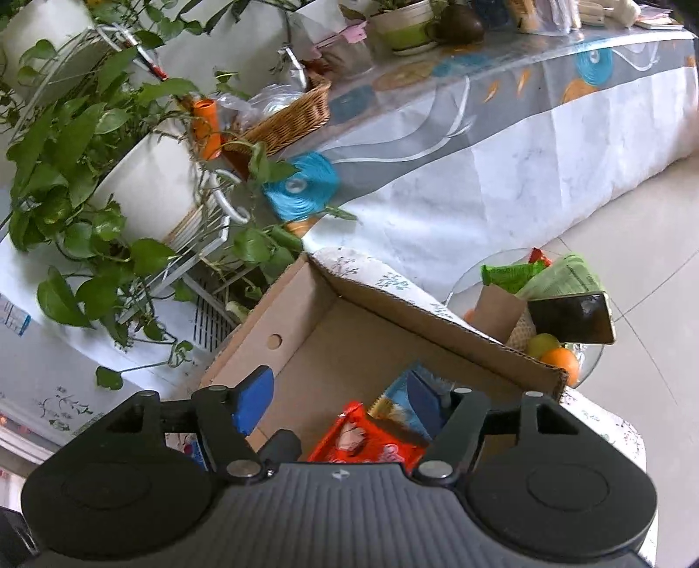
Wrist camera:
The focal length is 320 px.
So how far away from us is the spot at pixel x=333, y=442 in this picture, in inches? 10.6in
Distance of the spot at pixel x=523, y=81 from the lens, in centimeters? 35.0cm
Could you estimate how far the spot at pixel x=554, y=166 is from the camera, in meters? 0.468m
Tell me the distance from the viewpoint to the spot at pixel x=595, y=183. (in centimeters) 50.6cm
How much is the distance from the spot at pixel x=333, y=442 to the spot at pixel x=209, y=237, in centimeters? 27.8cm
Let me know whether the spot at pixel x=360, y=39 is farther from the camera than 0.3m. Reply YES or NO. YES
